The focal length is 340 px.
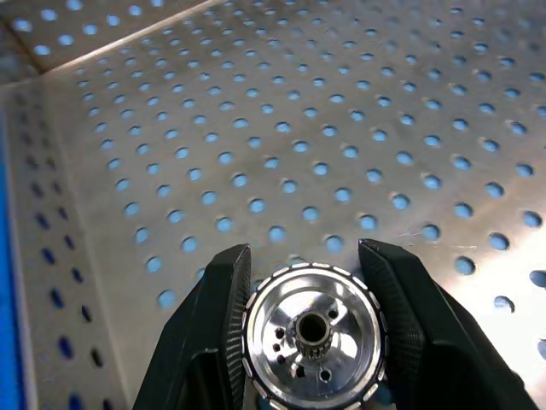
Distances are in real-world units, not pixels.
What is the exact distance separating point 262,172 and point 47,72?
0.18m

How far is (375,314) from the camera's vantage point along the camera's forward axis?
8.6 cm

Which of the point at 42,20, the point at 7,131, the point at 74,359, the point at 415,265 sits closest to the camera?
the point at 415,265

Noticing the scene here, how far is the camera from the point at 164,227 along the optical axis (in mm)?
151

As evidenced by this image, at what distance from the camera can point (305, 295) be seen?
0.10m

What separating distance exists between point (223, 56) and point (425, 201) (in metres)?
0.15

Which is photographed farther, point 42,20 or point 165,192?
point 42,20

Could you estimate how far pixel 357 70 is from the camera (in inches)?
7.54

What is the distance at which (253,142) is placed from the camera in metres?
0.17

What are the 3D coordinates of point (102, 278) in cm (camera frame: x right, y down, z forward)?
(-7.2, 3.0, 14.0)

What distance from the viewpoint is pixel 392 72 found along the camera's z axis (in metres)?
0.19

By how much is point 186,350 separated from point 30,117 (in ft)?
0.59

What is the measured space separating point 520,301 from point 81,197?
0.623ft

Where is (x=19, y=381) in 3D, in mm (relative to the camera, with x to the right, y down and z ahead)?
(-66, 46, 87)

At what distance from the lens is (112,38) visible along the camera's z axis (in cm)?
23.4

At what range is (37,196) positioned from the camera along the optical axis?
0.461 feet

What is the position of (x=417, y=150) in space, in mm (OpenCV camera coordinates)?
(66, -26, 155)

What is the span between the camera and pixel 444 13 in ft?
0.69

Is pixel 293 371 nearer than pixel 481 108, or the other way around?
pixel 293 371

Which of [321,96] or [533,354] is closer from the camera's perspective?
[533,354]

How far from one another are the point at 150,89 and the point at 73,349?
0.514 feet

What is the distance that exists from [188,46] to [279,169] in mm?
129

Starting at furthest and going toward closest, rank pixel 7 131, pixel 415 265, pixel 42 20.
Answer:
pixel 42 20 > pixel 7 131 > pixel 415 265
